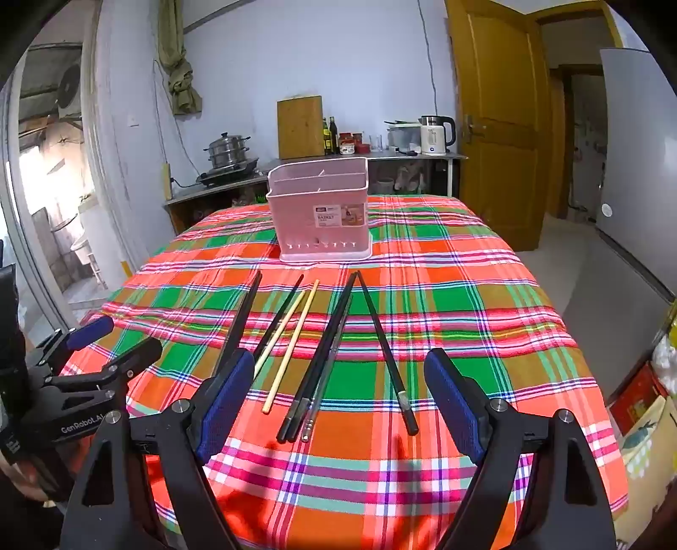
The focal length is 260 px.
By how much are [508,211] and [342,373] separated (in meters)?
1.90

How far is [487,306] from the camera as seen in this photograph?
10.30 inches

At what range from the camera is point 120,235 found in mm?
1097

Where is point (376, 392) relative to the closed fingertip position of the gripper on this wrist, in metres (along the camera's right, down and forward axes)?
(0.032, 0.054, 0.073)

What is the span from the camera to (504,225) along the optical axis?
1594mm

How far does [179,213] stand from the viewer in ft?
4.79

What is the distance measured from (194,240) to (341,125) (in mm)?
1473

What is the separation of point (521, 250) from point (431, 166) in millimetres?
1003

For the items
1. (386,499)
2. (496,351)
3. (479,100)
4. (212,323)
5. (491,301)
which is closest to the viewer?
(386,499)

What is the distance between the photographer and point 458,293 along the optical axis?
289 millimetres

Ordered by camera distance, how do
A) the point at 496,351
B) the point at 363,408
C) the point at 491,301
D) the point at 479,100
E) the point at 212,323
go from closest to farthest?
the point at 363,408 < the point at 496,351 < the point at 491,301 < the point at 212,323 < the point at 479,100

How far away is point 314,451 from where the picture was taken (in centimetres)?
16.3

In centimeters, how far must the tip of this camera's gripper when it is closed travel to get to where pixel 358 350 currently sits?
12.1

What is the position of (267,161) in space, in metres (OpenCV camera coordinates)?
(-0.501, -0.889, 1.697)

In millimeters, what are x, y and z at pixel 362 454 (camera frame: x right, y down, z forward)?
(19, 123, 157)

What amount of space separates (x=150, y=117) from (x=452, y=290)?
5.884 ft

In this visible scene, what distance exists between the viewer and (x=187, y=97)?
4.133 ft

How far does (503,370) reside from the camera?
193 mm

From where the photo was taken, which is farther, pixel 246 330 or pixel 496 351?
pixel 246 330

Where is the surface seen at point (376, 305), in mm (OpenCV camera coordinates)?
(46, 25, 298)

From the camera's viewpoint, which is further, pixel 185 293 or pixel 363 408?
pixel 185 293

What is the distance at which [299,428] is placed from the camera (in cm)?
18.1

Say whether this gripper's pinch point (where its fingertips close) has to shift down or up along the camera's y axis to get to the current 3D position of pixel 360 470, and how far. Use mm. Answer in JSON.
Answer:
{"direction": "down", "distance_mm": 93}

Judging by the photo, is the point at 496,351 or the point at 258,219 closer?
the point at 496,351

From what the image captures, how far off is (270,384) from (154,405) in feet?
0.43

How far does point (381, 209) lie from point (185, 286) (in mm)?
420

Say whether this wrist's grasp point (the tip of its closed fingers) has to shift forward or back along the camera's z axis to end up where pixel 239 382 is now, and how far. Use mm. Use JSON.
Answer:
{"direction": "back", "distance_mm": 38}
